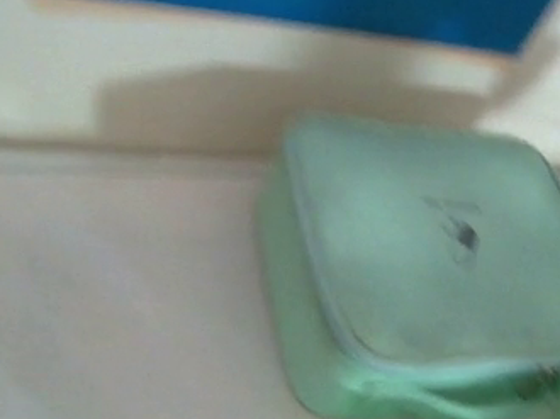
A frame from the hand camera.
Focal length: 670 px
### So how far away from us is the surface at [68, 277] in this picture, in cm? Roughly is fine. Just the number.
48

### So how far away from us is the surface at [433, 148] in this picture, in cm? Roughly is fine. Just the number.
54

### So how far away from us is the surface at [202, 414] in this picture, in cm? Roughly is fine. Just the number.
44

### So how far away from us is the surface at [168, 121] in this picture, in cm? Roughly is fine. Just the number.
58

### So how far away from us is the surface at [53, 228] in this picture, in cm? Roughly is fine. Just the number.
50

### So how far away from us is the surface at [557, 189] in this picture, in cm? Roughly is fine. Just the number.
56

